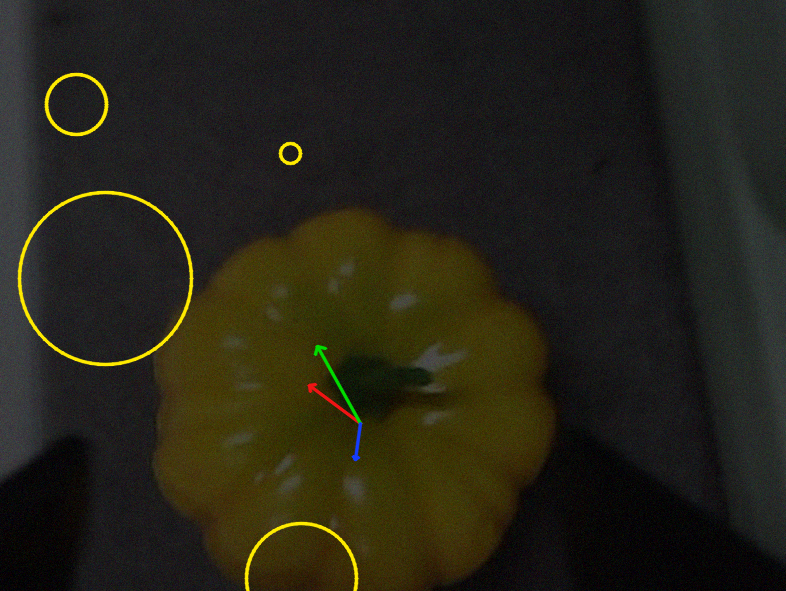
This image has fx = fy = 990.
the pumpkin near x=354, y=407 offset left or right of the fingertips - right: 0.5cm
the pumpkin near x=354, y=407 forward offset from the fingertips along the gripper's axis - 5.4cm
